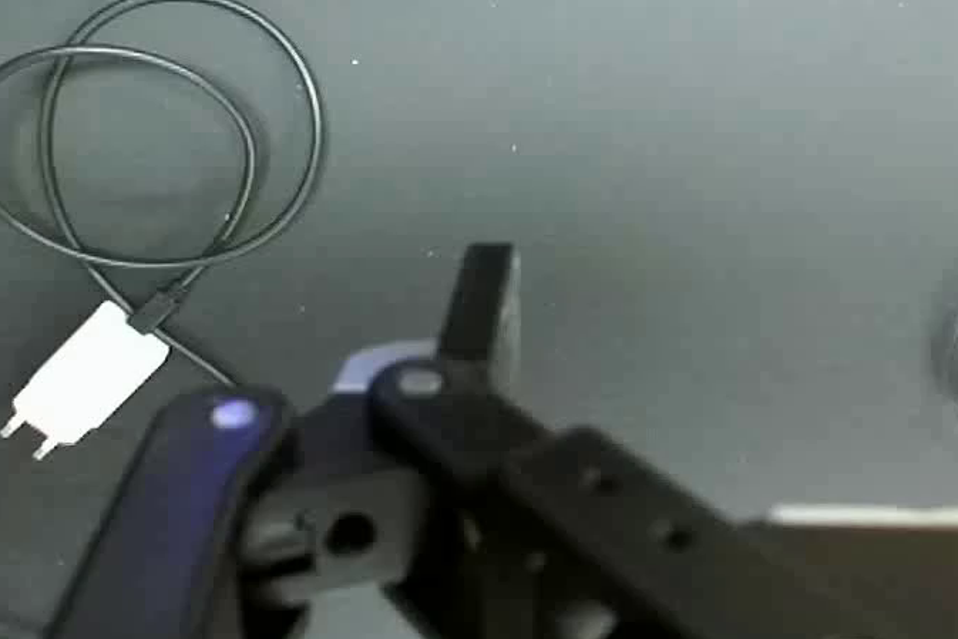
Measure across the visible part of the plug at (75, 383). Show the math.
True size ~ 3.9 cm
Edge pixels: (50, 358), (109, 416)
Apparent size = sqrt((109 - 50)**2 + (416 - 358)**2) = 83 px
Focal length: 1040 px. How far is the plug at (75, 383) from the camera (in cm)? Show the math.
Depth = focal length * true size / apparent size = 1040 * 3.9 / 83 = 48.9 cm
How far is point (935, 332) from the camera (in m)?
0.61
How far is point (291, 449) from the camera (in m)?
0.11
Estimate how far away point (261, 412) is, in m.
0.11
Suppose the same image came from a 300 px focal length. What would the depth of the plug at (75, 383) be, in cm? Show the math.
Depth = focal length * true size / apparent size = 300 * 3.9 / 83 = 14.1 cm
